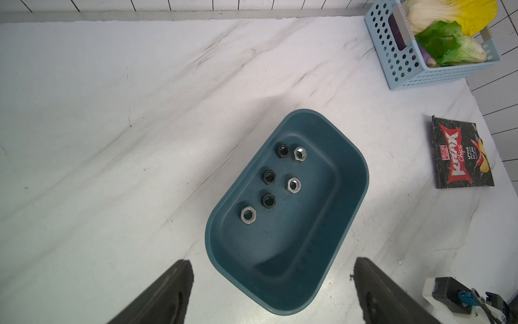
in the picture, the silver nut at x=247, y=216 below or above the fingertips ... above
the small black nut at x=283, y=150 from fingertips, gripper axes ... right: 0.027 m; down: 0.035 m; forward: 0.226 m
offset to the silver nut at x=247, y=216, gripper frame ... left: 0.031 m; down: 0.108 m; forward: 0.154 m
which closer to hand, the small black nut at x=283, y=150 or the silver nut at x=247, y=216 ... silver nut
